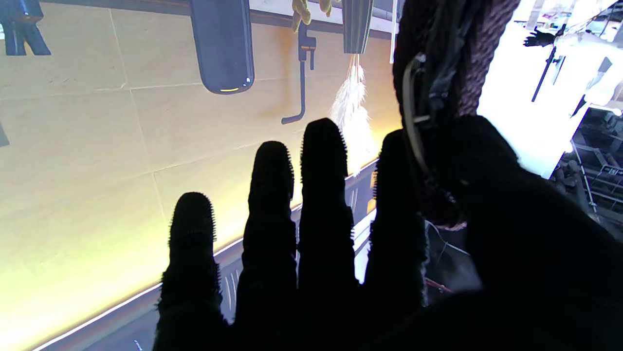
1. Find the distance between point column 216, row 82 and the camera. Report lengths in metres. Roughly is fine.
In this image, the depth of point column 216, row 82 is roughly 0.37 metres.
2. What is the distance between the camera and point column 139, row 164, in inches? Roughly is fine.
Point column 139, row 164 is at a depth of 13 inches.
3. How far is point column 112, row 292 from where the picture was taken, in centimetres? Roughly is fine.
From the viewpoint of this photo, point column 112, row 292 is 34 centimetres away.
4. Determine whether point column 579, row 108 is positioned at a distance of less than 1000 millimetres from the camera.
no
